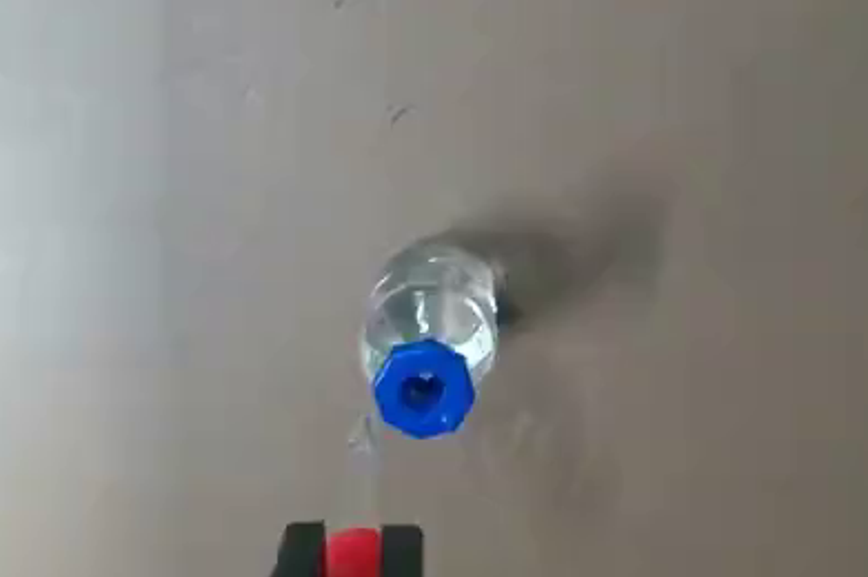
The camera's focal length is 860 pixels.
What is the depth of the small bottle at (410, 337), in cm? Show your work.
Real size ~ 5.3 cm
Opposite edges: (362, 337), (496, 337)
Size in pixels = 496 - 362 = 134 px
Depth = focal length * real size / size in pixels = 860 * 5.3 / 134 = 34.0 cm
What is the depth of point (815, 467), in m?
0.422
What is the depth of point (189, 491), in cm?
44.9
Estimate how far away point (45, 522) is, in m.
0.460
